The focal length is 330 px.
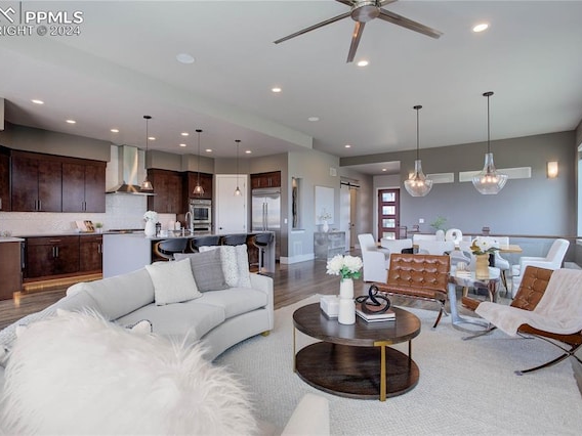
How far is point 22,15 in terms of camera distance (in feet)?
9.89

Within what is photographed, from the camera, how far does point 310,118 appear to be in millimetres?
6184

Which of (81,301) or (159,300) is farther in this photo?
(159,300)

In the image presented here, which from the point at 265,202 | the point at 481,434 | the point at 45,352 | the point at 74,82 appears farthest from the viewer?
the point at 265,202

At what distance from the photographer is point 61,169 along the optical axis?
6.38m

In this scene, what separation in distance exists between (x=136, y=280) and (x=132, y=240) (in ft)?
8.82

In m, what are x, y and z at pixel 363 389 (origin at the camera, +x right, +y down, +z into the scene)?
(0.49, 1.17, 2.24)

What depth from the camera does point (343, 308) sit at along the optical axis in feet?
7.90

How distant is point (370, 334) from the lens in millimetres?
2220

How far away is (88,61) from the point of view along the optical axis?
373 cm

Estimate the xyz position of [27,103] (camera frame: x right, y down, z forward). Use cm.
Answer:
(-384, -166, 463)

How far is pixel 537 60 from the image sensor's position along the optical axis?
3.98 meters

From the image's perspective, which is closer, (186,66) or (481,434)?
(481,434)

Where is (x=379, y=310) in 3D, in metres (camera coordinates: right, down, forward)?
(0.69, 0.72, 2.54)

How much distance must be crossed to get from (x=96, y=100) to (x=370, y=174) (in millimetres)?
9973

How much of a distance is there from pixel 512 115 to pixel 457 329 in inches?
180

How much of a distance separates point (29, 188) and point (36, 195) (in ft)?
0.57

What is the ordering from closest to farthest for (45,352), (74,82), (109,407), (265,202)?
(109,407) < (45,352) < (74,82) < (265,202)

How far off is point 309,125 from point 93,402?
6479 mm

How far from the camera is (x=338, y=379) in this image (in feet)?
7.78

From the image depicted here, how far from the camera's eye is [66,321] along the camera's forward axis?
38.0 inches

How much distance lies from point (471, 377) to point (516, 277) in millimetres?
3322

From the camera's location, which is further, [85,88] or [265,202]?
[265,202]
